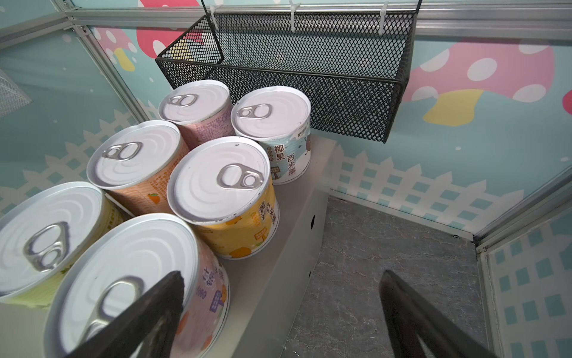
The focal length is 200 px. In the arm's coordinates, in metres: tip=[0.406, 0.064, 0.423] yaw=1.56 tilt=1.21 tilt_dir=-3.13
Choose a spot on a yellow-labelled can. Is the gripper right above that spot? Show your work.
Yellow-labelled can: at (228, 198)
Going straight down, the gripper lands at: (293, 346)
Offset right in the image: about -0.034 m
Offset up in the image: about 0.051 m
Image right, in the arm's axes = (cos(yaw), sin(yaw)) = (cos(1.56), sin(1.56)) = (0.011, 1.000)
Image up, in the arm's axes = (-sin(yaw), cos(yaw)) = (-1.000, 0.011)
Move = offset right * image right + offset up * image up = -0.034 * (0.011, 1.000) + 0.051 * (-1.000, 0.011) = (-0.051, -0.033) m
Target = tip + move = (0.406, 0.064) + (-0.051, -0.033) = (0.355, 0.031) m
Length of the move = sqrt((-0.051)^2 + (-0.033)^2) = 0.061 m
Lined up (within 0.02 m)? 0.061 >= 0.02, so no
